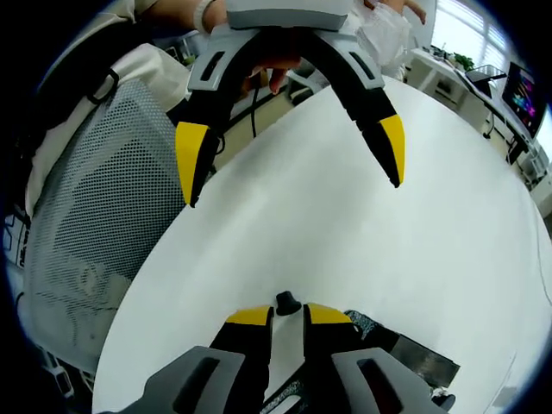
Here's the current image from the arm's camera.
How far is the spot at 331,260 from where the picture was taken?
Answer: About 142 millimeters.
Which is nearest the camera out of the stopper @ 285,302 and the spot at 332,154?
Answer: The stopper @ 285,302.
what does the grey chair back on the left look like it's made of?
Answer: it looks like a woven mesh full of little holes.
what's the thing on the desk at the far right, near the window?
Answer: it's a computer monitor with a colorful pattern on its screen.
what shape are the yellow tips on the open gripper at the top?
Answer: they're roughly triangular, narrowing to a point at the bottom.
